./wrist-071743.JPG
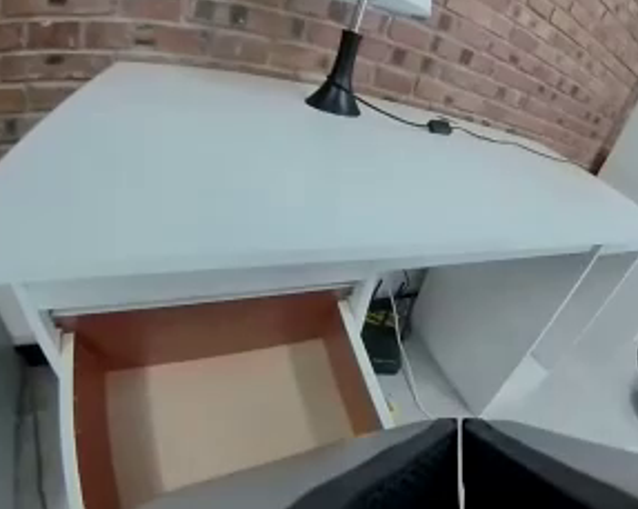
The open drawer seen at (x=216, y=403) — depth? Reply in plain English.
From the viewpoint of this photo, the open drawer seen at (x=216, y=403) is 0.410 m away.
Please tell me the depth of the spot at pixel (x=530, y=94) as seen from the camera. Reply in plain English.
The picture puts the spot at pixel (x=530, y=94) at a depth of 0.914 m.
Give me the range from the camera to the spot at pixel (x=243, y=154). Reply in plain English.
The z-distance from the camera to the spot at pixel (x=243, y=154) is 0.361 m.
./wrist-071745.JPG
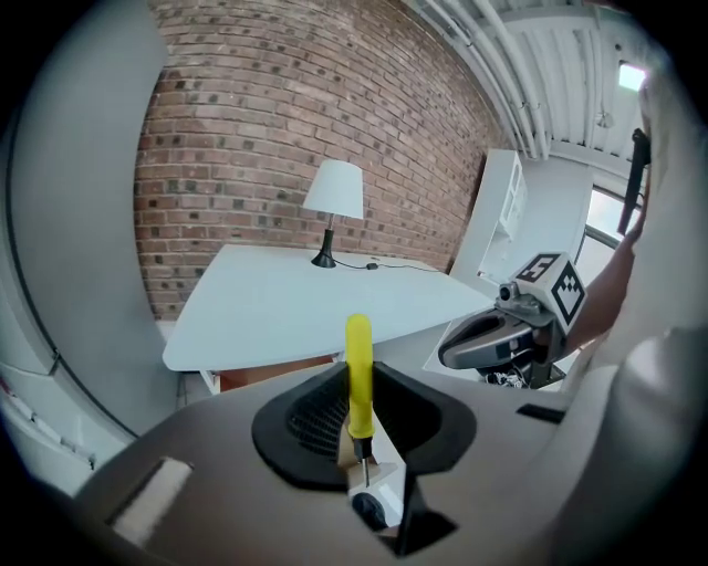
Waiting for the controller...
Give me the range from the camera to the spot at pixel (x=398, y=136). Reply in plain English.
The spot at pixel (x=398, y=136) has a depth from the camera of 0.759 m.
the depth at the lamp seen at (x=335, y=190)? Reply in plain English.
Measured from the camera, the lamp seen at (x=335, y=190) is 0.478 m away.
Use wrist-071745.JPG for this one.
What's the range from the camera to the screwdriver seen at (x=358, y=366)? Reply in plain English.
From where the picture was taken, the screwdriver seen at (x=358, y=366) is about 0.107 m away.
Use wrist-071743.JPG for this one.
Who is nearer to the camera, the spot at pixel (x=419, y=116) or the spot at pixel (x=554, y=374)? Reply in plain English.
Comparing how far the spot at pixel (x=419, y=116) and the spot at pixel (x=554, y=374) are from the camera, the nearer is the spot at pixel (x=419, y=116).
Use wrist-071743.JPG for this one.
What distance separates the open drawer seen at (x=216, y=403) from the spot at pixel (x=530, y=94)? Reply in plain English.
The distance from the open drawer seen at (x=216, y=403) to the spot at pixel (x=530, y=94) is 1.199 m.
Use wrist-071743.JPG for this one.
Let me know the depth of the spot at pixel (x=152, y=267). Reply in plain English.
Along the camera's viewing axis, the spot at pixel (x=152, y=267) is 0.215 m out.
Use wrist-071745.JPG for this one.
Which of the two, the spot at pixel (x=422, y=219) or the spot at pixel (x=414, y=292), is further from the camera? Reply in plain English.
Between the spot at pixel (x=422, y=219) and the spot at pixel (x=414, y=292), the greater distance from the camera belongs to the spot at pixel (x=422, y=219).
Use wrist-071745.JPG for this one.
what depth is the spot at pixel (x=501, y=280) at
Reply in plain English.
The range from the camera to the spot at pixel (x=501, y=280) is 1.343 m.
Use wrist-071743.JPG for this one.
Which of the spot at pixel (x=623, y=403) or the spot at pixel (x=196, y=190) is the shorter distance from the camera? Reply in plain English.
Out of the spot at pixel (x=623, y=403) and the spot at pixel (x=196, y=190), closest to the camera is the spot at pixel (x=196, y=190).
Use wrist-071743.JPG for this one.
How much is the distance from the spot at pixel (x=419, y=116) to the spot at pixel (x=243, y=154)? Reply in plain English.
Straight-line distance, the spot at pixel (x=419, y=116) to the spot at pixel (x=243, y=154): 0.535 m.
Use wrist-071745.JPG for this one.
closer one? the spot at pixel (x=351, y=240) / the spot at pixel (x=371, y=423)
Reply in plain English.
Of the spot at pixel (x=351, y=240) and the spot at pixel (x=371, y=423), the one in front from the camera's view is the spot at pixel (x=371, y=423).
